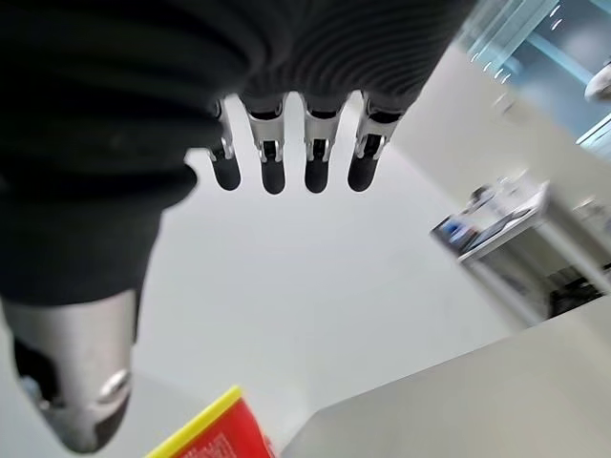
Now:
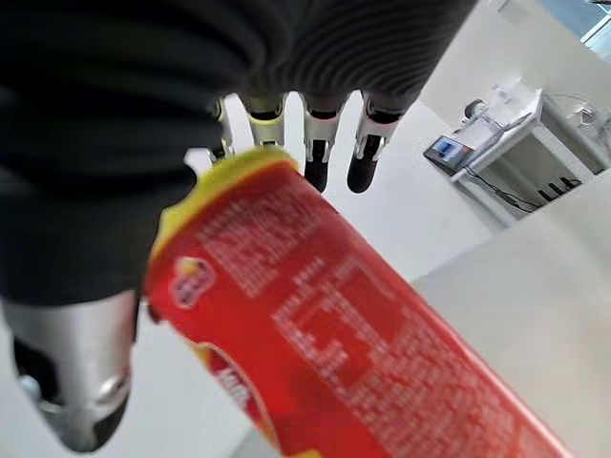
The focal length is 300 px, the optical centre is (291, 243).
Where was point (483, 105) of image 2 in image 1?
[488, 193]
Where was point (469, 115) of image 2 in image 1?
[475, 200]
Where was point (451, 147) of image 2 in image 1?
[457, 229]
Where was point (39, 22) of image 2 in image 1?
on the gripper
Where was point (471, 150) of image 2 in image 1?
[477, 233]
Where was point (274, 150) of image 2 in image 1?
moved
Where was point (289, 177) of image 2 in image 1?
moved
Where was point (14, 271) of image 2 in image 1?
on the gripper
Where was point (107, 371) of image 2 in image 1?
on the gripper
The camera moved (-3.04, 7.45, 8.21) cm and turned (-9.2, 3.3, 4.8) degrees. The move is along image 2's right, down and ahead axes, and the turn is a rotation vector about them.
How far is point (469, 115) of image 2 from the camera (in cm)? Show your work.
Match in image 1: (475, 200)
Lens distortion: small
Corrected for the turn = (475, 200) rotated by (9.2, -3.3, -4.8) degrees = (453, 137)
Parallax in y = 137 - 115 = 22 px
Pixels from centre = 137 - 243 = -106 px
Depth = (focal length * move down - pixels from centre * move ahead) / parallax = (300 * 7.45 - (-106) * 8.21) / 22 = (2235 - (-870.26)) / 22 = 3105.26 / 22 = 141.1 cm
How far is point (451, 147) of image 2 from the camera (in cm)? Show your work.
Match in image 1: (457, 229)
Lens distortion: small
Corrected for the turn = (457, 229) rotated by (9.2, -3.3, -4.8) degrees = (435, 168)
Parallax in y = 168 - 147 = 21 px
Pixels from centre = 168 - 243 = -75 px
Depth = (focal length * move down - pixels from centre * move ahead) / parallax = (300 * 7.45 - (-75) * 8.21) / 21 = (2235 - (-615.75)) / 21 = 2850.75 / 21 = 135.8 cm
